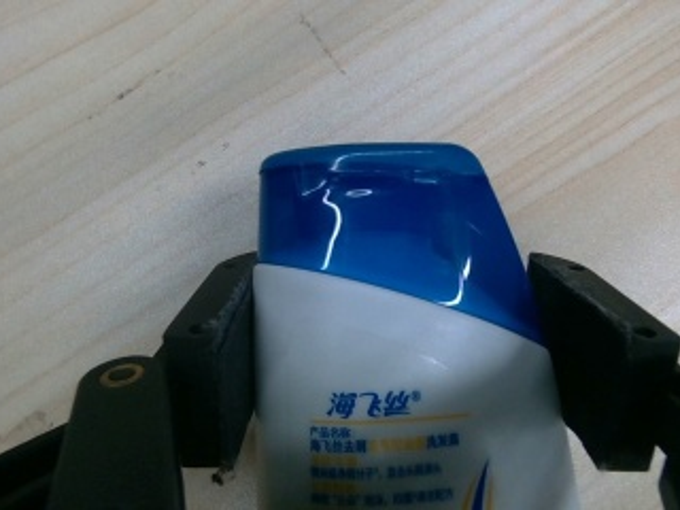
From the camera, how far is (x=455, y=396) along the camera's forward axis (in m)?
0.069

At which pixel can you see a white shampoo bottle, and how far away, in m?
[406,392], 0.068 m

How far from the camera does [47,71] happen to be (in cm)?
11.8

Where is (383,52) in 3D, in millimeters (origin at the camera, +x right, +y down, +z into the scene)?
(11, -51, 115)

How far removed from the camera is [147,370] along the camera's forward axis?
6.6 cm

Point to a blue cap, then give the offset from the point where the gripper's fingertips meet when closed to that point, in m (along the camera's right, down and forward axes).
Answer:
[389, 228], offset (-0.006, -0.012, -0.039)

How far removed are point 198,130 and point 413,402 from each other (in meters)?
0.084

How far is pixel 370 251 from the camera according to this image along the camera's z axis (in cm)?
7.3

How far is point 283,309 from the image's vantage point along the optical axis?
0.076 meters

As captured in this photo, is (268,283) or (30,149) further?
(30,149)

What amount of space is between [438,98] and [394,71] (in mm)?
13

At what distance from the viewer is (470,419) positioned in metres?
0.069

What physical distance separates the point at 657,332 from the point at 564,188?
0.053 metres

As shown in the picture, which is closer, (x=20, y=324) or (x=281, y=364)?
(x=281, y=364)

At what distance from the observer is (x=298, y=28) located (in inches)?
4.57

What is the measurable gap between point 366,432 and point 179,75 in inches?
3.80

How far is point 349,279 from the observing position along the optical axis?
0.073m

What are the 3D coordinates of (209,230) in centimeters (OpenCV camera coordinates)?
(-3.1, -0.6, 11.3)
